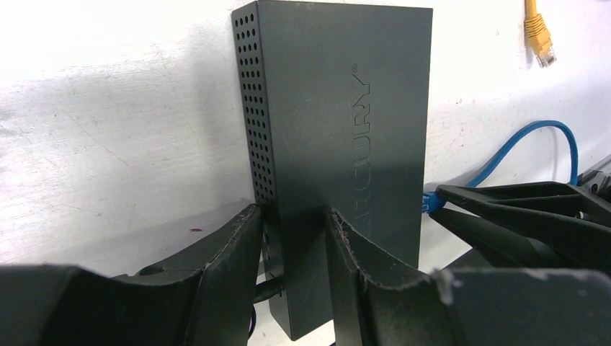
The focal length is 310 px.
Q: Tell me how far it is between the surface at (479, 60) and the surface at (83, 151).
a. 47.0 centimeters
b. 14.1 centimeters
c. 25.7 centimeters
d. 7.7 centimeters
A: c
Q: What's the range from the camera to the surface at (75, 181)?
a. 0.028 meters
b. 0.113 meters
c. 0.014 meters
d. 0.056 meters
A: b
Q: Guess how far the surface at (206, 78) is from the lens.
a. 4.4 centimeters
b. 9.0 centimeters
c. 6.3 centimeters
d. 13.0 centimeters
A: d
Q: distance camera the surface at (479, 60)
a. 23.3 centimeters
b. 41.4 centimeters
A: a
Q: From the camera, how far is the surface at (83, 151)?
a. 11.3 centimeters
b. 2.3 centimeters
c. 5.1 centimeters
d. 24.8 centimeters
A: a
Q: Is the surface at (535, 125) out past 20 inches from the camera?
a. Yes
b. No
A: b
